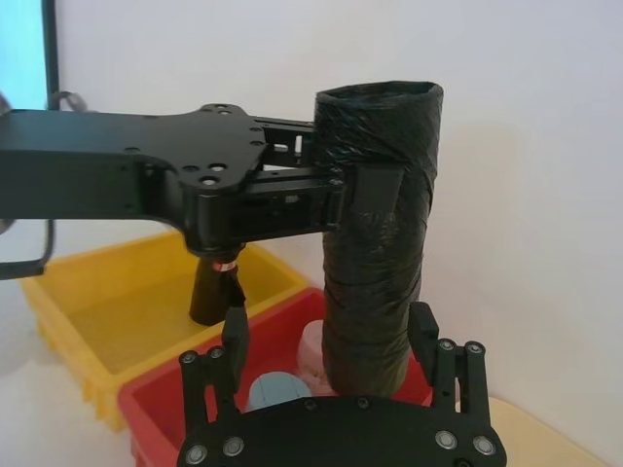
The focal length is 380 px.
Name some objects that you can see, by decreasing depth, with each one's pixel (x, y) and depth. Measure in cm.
yellow plastic bin: [114, 315], 42.6 cm
pink roll: [310, 359], 34.5 cm
beige round board: [528, 442], 33.5 cm
red plastic bin: [151, 404], 29.6 cm
light blue roll: [271, 388], 29.1 cm

